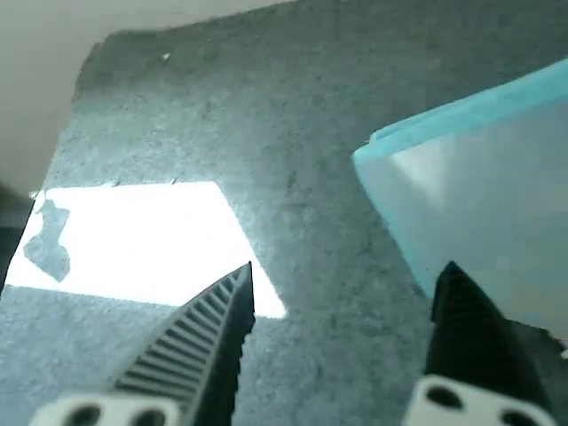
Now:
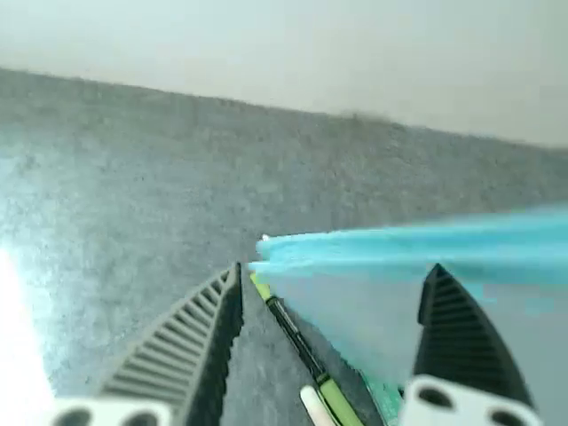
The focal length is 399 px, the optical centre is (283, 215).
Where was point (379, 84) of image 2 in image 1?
out of view
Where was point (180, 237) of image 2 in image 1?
[346, 141]
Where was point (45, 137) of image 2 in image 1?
[214, 79]
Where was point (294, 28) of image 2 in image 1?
out of view
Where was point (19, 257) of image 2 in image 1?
[221, 183]
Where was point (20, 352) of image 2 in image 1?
[240, 254]
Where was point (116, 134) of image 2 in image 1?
[270, 60]
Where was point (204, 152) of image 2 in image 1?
[353, 54]
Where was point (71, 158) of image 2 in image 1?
[238, 92]
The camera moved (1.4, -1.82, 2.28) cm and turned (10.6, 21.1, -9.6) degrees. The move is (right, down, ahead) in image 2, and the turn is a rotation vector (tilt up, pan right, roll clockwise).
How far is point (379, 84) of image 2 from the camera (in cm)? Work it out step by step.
In image 1: out of view, so can't triangulate
Estimated depth ≈ 44.5 cm
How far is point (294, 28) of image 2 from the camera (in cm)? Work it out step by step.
In image 1: out of view, so can't triangulate
Estimated depth ≈ 41.0 cm
